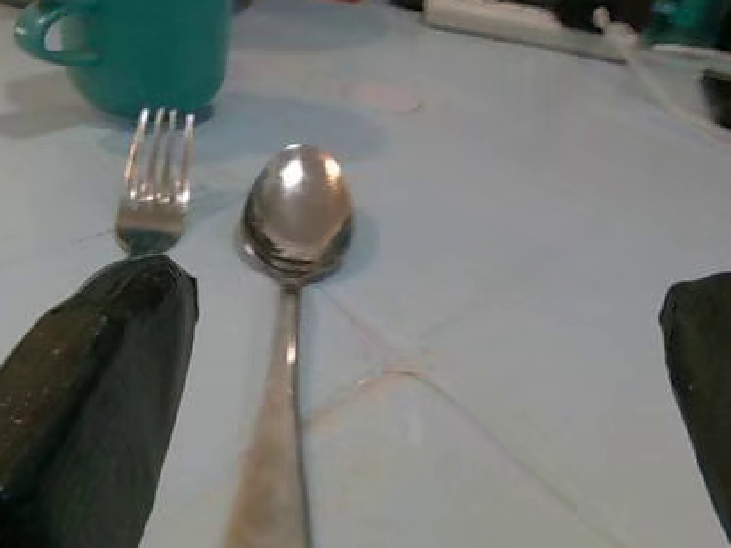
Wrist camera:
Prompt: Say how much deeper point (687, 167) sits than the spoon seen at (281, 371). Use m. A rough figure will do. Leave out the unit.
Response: 0.22

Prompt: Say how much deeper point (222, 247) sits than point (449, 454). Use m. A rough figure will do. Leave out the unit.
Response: 0.07

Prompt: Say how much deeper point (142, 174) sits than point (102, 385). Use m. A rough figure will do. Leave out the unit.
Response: 0.21

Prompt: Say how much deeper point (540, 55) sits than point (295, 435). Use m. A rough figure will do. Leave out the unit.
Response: 0.42

